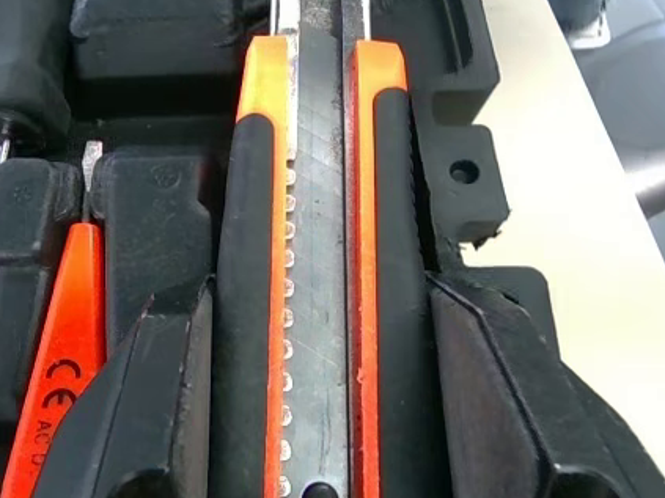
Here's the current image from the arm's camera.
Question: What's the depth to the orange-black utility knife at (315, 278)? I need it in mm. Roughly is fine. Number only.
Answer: 98

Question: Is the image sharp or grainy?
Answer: The image is somewhat soft and grainy, though the main objects are still clear.

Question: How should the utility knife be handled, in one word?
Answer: Carefully.

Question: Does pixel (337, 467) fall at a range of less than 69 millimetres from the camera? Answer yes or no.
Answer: No.

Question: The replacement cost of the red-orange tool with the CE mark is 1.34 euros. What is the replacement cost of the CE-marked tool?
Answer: The CE-marked tool costs 1.34 euros to replace.

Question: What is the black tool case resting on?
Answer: A pale, cream-coloured surface.

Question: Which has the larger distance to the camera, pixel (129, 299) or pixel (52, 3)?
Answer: pixel (52, 3)

